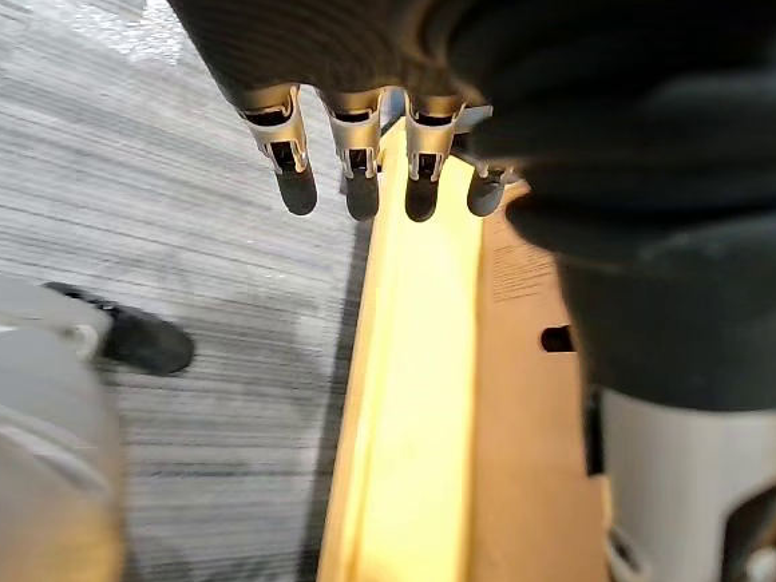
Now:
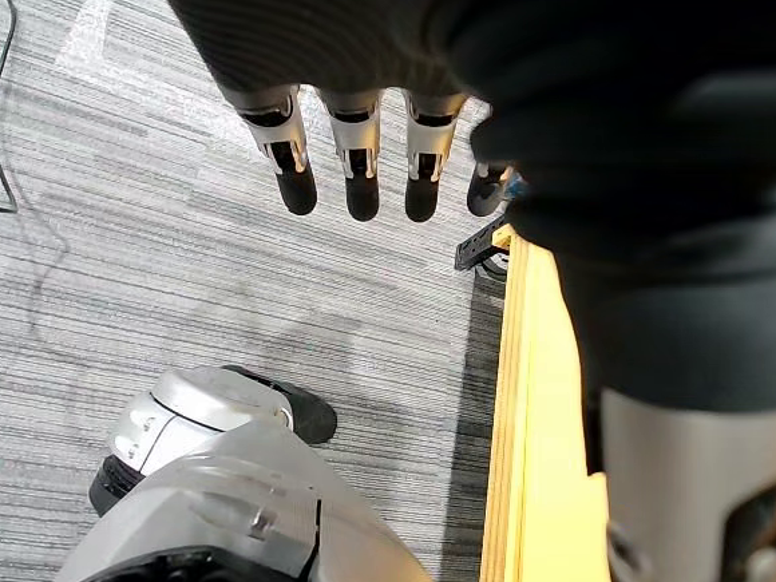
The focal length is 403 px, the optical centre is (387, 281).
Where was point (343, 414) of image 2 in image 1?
[204, 341]
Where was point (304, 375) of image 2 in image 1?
[156, 299]
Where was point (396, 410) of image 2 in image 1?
[270, 336]
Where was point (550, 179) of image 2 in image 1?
on the gripper
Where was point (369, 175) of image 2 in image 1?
on the gripper
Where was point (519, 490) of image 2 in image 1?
[374, 398]
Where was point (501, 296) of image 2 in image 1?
hidden
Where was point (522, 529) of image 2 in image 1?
[375, 435]
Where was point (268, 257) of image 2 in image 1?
[107, 164]
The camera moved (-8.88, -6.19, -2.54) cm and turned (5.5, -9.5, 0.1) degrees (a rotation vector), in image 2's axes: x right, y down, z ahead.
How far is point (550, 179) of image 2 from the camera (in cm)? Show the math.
Same point in image 1: it moves with the camera, so can't triangulate
Estimated depth ≈ 5.8 cm
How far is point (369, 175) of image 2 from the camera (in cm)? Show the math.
Same point in image 1: it moves with the camera, so can't triangulate
Estimated depth ≈ 17.6 cm
